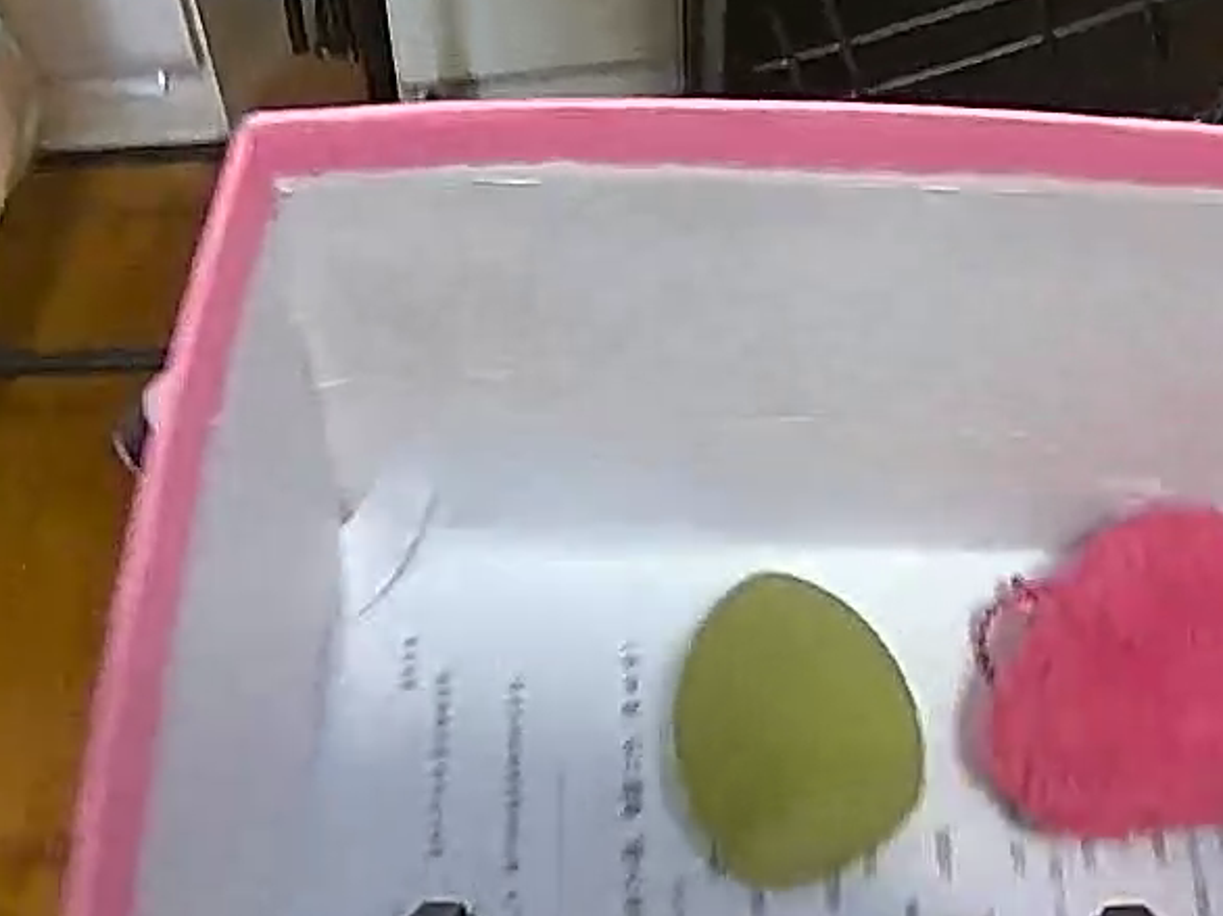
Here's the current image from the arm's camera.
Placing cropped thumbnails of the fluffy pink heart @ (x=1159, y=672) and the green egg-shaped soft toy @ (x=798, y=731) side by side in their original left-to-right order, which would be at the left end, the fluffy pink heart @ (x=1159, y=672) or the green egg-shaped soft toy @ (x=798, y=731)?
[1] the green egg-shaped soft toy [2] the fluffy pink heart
[1] the green egg-shaped soft toy
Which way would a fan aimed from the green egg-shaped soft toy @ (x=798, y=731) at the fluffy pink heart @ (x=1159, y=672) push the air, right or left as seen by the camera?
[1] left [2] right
[2] right
